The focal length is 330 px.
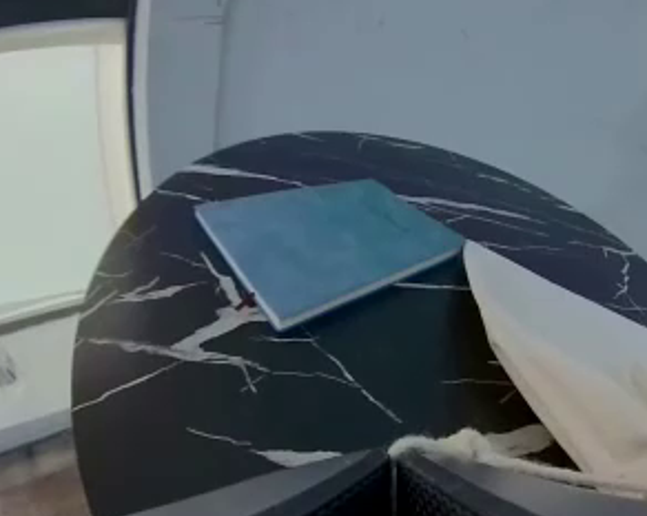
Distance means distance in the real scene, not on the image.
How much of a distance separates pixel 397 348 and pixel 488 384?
0.07m

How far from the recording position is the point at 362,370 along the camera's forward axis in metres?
0.20

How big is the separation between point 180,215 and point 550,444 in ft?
1.09

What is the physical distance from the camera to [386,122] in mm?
691

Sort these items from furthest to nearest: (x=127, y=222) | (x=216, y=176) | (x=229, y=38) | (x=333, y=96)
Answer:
(x=333, y=96)
(x=229, y=38)
(x=216, y=176)
(x=127, y=222)

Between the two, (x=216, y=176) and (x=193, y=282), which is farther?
(x=216, y=176)

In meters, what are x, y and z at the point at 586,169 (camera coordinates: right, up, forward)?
(0.722, 0.267, 0.748)

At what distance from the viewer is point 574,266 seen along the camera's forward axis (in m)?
0.36

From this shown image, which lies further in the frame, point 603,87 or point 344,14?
point 603,87

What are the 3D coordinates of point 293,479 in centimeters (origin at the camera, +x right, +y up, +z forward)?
(-1.0, -5.8, 7.8)

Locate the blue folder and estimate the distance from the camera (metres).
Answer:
[331,246], 0.274 metres

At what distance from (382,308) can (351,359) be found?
55mm

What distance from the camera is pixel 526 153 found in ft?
2.80

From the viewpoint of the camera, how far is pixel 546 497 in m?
0.06

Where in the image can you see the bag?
(599, 377)

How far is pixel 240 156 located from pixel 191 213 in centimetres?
14.5

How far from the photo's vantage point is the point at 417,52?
24.59 inches

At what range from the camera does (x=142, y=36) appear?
44.5 centimetres

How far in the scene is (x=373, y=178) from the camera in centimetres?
43.3
